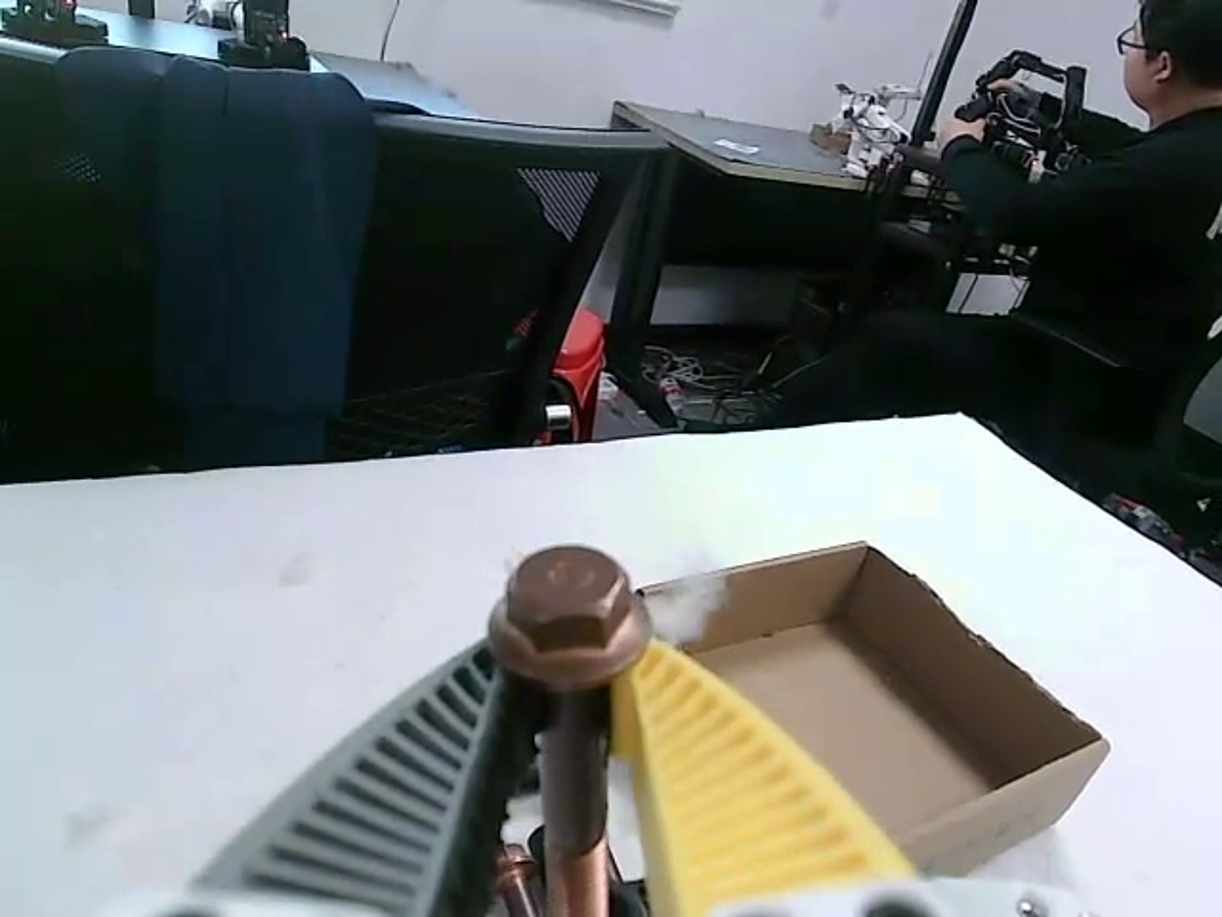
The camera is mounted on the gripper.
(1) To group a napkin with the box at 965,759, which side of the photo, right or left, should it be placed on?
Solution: right
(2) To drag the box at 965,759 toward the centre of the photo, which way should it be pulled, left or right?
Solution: left
